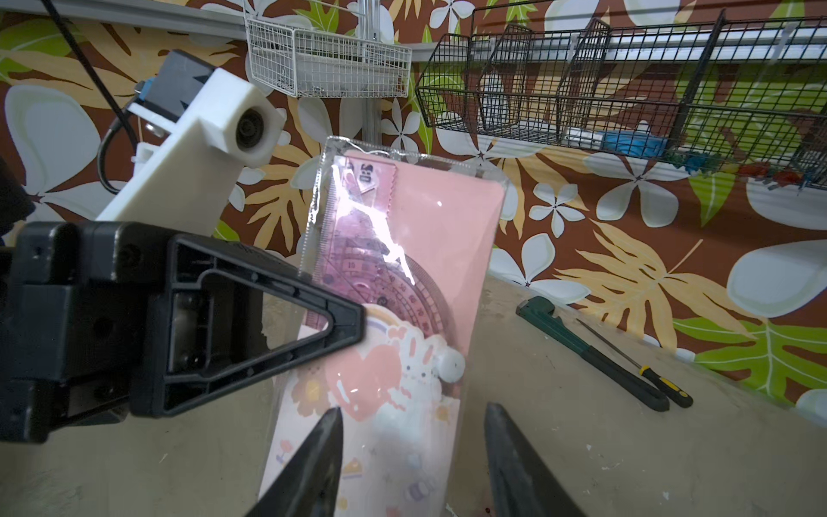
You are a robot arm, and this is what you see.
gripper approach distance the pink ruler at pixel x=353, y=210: 6.4cm
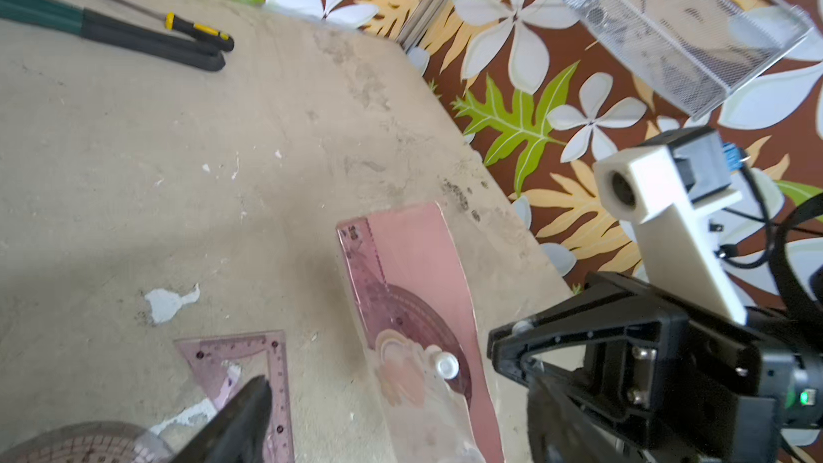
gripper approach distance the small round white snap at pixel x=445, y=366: 5.4cm
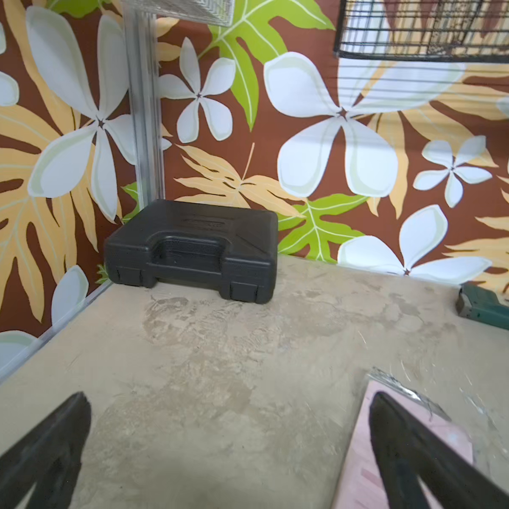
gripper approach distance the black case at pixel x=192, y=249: 27.9cm
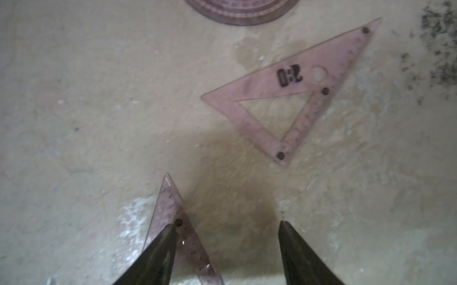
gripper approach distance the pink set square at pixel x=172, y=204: 0.9cm
